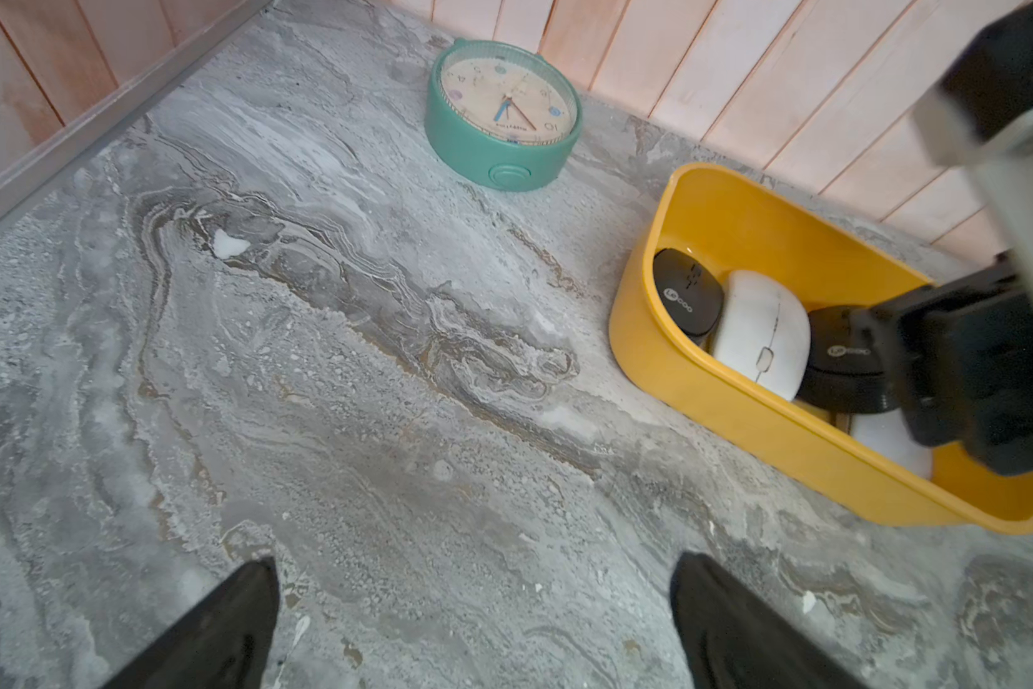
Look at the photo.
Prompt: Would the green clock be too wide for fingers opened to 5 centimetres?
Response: Yes.

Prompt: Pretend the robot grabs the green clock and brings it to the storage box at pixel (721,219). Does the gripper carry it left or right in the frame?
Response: Right.

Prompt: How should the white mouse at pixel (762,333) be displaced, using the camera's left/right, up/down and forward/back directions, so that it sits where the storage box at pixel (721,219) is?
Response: Left by 0.3 centimetres, up by 7.9 centimetres, forward by 4.2 centimetres.

